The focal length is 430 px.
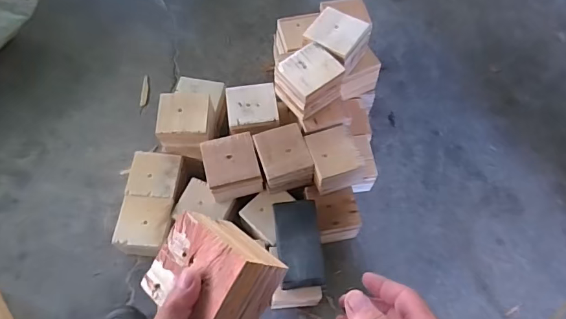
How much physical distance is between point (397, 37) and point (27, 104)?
0.899m

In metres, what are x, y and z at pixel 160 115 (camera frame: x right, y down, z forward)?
(-0.227, -0.082, 0.791)

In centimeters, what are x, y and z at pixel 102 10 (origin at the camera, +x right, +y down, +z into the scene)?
(-47.9, -39.6, 113.0)

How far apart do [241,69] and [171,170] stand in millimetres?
349

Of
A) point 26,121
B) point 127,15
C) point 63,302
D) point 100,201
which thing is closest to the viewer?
point 63,302

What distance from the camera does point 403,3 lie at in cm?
112.5

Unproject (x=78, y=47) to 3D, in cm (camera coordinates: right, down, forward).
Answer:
(-51.3, -27.9, 106.5)

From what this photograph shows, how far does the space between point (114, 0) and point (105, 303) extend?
0.792 metres

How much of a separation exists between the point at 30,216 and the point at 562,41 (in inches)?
50.87

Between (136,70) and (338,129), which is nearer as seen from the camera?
(338,129)

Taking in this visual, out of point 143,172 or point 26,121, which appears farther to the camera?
point 26,121

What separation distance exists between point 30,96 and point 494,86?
1.088 metres

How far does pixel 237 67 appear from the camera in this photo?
1045 mm

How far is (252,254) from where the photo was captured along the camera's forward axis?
0.389 m

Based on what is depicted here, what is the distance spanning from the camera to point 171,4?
3.766ft

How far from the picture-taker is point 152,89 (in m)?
1.014

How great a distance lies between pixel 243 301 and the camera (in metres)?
0.384

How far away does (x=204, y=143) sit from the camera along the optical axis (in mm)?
765

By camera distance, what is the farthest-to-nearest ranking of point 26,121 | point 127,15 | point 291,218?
point 127,15 > point 26,121 > point 291,218

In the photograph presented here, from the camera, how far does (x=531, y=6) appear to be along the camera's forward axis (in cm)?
112.1

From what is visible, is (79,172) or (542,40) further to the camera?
(542,40)

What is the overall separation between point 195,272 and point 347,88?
23.06 inches

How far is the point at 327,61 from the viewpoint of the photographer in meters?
0.740
